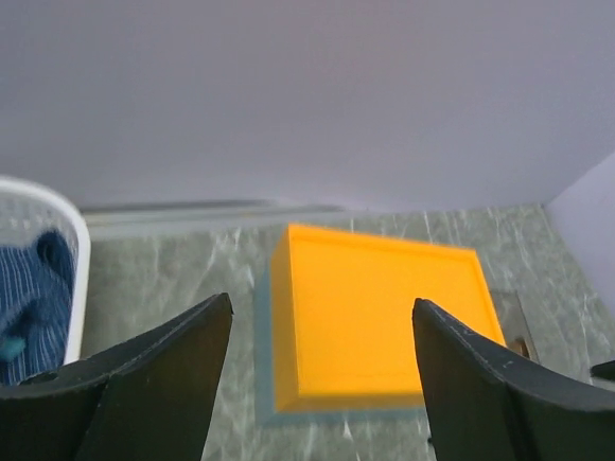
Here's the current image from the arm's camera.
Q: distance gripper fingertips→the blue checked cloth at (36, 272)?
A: 35.4cm
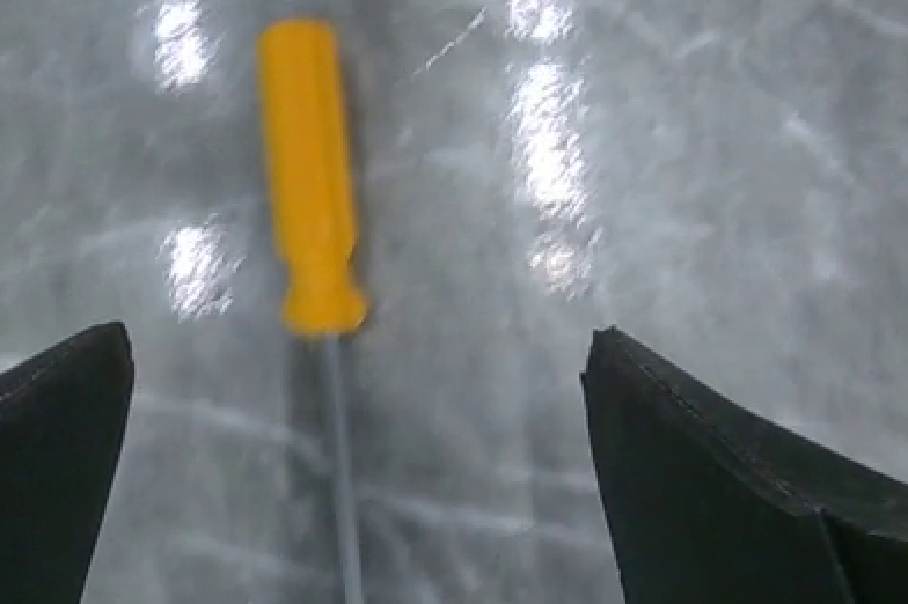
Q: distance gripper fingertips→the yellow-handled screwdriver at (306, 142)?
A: 6.2cm
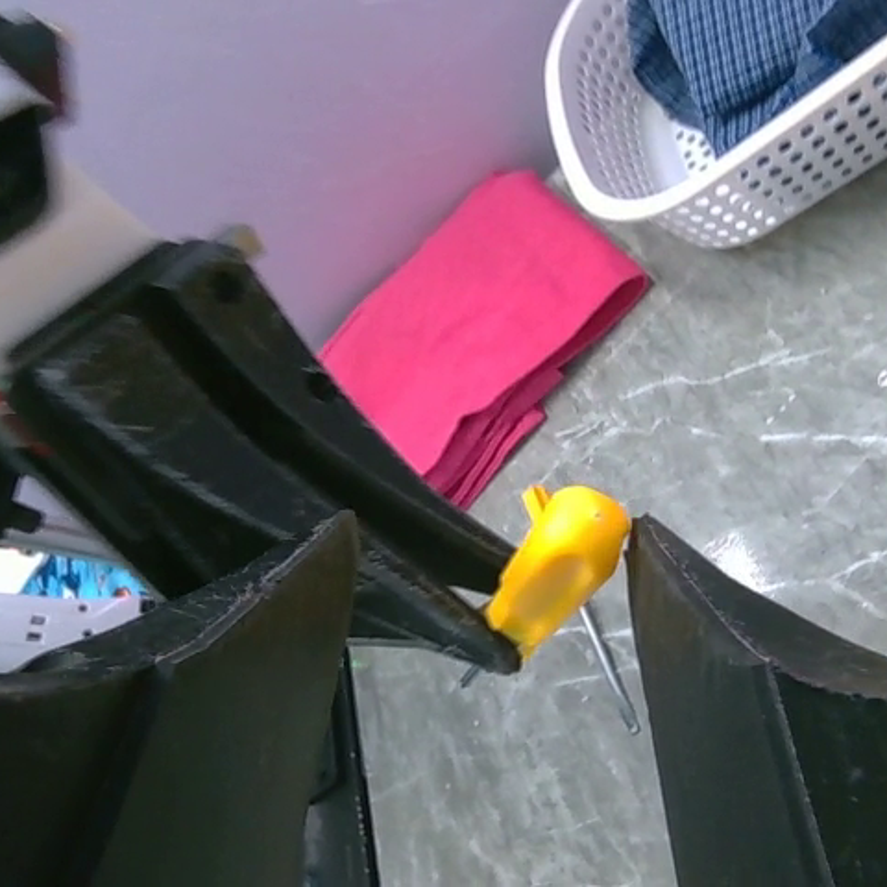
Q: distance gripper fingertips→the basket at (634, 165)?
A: 39.8cm
